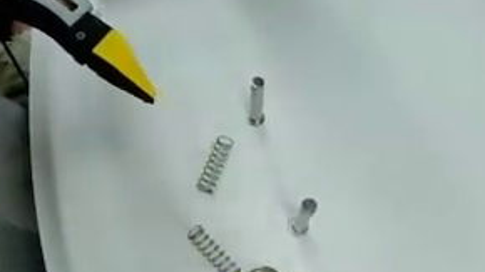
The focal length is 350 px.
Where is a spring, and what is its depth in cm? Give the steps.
Pixel: (224, 144)
Edges: (204, 190), (226, 138)
Span in the image = √((226 − 204)² + (190 − 138)²) = 56 px
True span ≈ 5.3 cm
Depth = focal length × true span ÷ span in the image = 350 × 5.3 ÷ 56 = 33.1 cm
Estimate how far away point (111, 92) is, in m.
0.358
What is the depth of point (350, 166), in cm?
31.7
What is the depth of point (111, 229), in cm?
28.2
